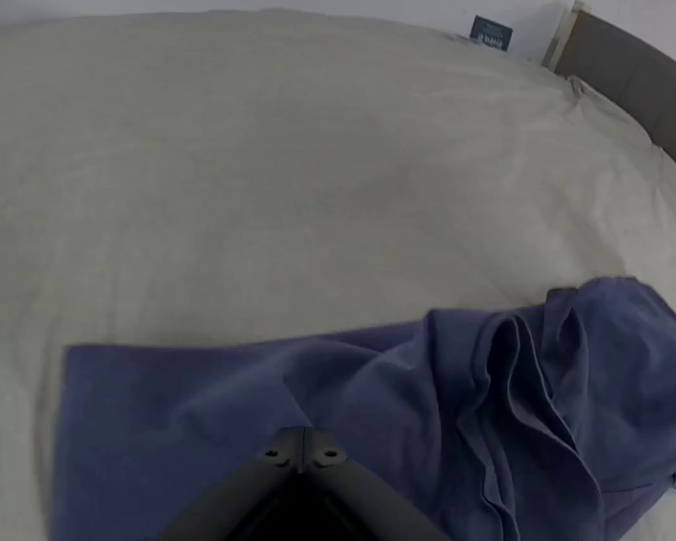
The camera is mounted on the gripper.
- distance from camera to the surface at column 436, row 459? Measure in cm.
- 15.1 centimeters
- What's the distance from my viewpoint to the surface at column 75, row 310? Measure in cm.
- 16.0 centimeters
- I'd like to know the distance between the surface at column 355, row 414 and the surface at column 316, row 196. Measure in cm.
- 16.3 centimeters
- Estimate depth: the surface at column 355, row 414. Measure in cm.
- 15.5 centimeters
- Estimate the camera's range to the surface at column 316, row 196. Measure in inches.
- 10.4 inches
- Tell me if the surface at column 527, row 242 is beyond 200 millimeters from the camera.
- yes
